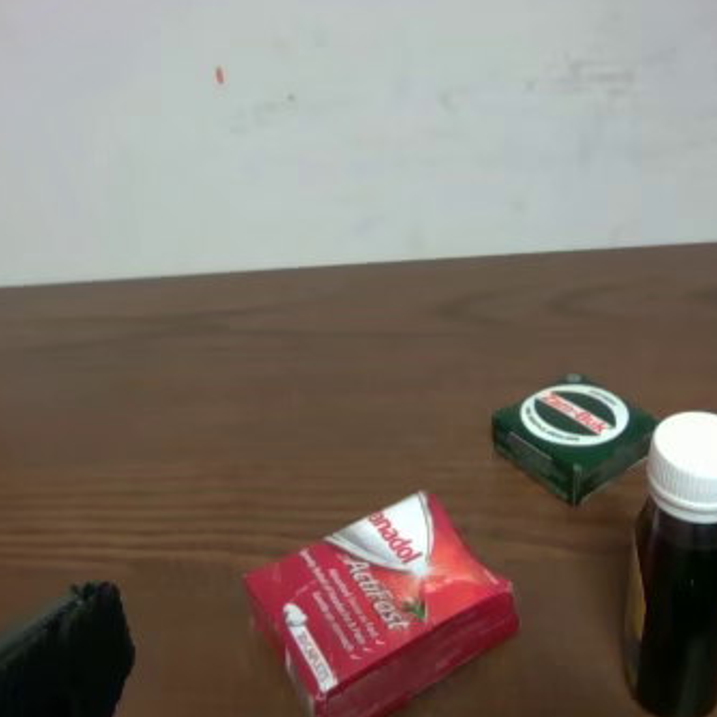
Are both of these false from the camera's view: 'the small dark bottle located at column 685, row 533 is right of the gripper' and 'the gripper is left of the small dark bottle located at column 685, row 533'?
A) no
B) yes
A)
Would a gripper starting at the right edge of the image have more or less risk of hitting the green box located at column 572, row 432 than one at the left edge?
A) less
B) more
B)
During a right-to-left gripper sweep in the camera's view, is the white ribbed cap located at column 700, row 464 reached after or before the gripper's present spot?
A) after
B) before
B)
